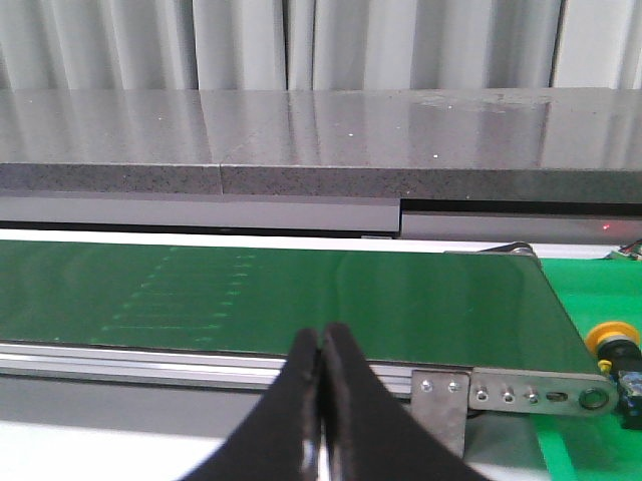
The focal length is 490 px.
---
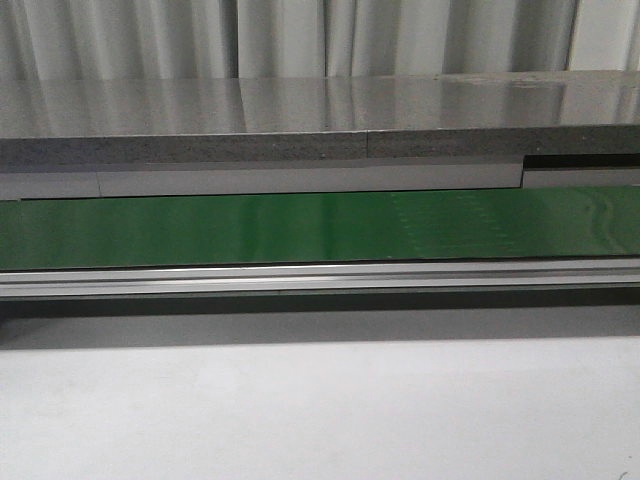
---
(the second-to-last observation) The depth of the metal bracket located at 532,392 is 29cm.
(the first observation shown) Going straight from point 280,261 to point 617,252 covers 38cm.
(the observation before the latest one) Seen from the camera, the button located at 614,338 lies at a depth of 38cm.
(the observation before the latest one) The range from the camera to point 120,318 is 35cm.
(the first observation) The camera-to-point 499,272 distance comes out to 40cm.
